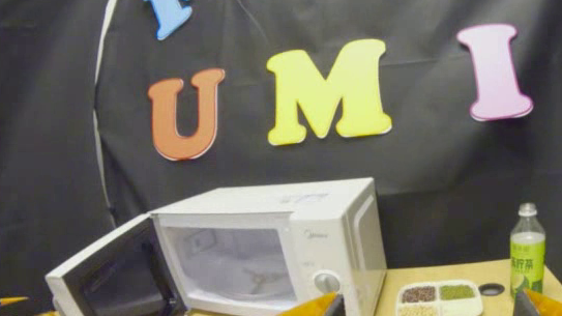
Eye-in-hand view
true distance the point at (x=145, y=147) to the point at (x=450, y=305): 40 inches
the point at (x=518, y=75) compared to the point at (x=242, y=57), nearer: the point at (x=518, y=75)
line length the point at (x=392, y=39) to the point at (x=406, y=237): 24 inches
the point at (x=145, y=147) range from camera: 42 inches
camera-nearest of the point at (x=205, y=134) and the point at (x=450, y=305): the point at (x=450, y=305)
the point at (x=406, y=237) camera distance: 32 inches
